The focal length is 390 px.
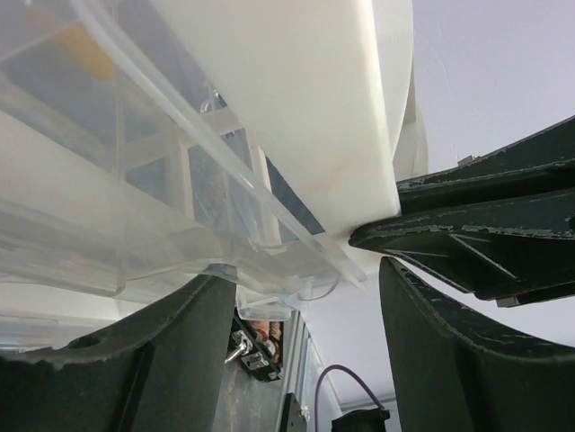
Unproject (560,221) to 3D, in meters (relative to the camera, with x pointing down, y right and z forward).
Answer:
(0.002, 0.095, 0.129)

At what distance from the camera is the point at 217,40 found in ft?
0.208

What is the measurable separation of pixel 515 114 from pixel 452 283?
0.549 metres

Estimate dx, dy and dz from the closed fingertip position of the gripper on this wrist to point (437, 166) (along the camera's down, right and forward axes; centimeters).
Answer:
(-10.4, 24.8, 49.4)

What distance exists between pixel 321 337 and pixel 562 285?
0.694m

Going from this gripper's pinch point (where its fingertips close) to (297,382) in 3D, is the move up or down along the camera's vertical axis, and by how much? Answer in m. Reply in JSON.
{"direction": "down", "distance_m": 0.259}

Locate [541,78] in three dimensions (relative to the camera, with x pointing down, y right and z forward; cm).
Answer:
(-21.3, 39.3, 57.3)

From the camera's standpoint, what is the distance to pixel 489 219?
135 millimetres

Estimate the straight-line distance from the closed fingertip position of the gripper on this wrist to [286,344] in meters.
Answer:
0.542

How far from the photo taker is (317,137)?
8.9 cm

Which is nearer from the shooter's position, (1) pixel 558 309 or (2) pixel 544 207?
(2) pixel 544 207

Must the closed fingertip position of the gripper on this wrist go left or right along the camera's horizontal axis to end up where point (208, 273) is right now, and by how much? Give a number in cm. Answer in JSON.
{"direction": "left", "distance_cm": 3.2}

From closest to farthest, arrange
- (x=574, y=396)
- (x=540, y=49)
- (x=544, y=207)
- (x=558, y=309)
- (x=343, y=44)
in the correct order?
1. (x=574, y=396)
2. (x=343, y=44)
3. (x=544, y=207)
4. (x=540, y=49)
5. (x=558, y=309)

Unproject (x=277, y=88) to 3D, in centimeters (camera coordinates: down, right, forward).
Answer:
(-2.4, -0.2, 7.4)

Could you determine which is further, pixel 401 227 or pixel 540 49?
pixel 540 49

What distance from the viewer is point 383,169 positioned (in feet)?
0.354

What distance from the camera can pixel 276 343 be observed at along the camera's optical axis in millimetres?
509

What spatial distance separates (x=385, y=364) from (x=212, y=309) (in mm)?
792

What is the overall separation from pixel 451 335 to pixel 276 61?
0.062 m

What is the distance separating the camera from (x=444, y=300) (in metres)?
0.097

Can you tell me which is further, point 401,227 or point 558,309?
point 558,309

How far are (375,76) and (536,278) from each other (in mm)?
132

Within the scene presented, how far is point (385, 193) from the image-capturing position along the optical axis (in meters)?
0.123

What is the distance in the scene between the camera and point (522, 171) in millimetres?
137

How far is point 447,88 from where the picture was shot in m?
0.597

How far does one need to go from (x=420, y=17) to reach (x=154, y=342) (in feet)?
2.054

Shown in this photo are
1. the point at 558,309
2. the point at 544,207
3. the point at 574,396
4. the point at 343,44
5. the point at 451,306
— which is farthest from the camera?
the point at 558,309
